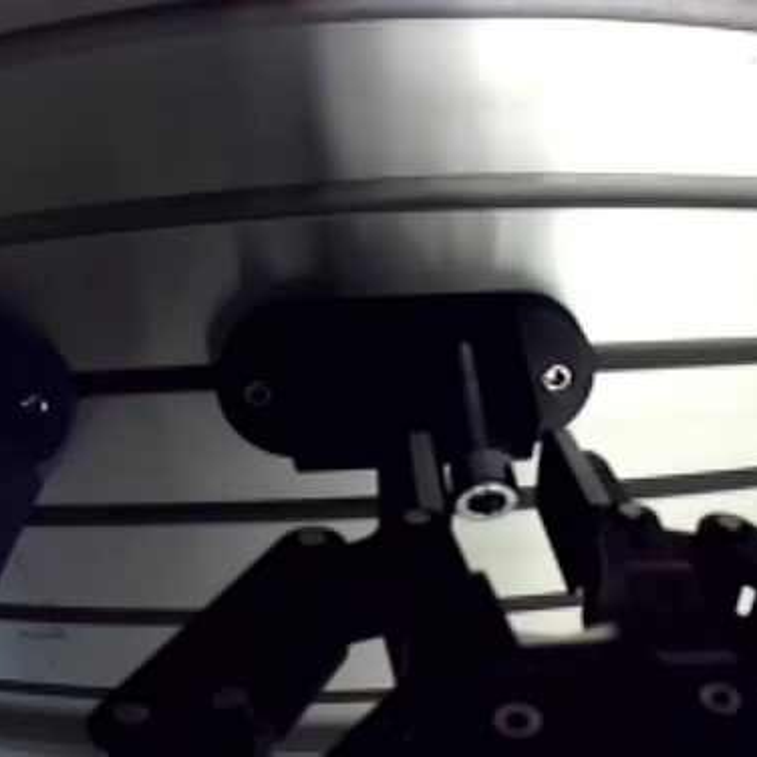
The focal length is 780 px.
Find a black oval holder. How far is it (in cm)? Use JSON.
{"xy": [331, 385], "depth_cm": 20.3}
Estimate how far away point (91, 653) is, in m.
0.28
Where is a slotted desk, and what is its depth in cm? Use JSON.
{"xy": [512, 121], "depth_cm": 18.1}
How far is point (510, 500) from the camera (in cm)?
17.3
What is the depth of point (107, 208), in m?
0.20
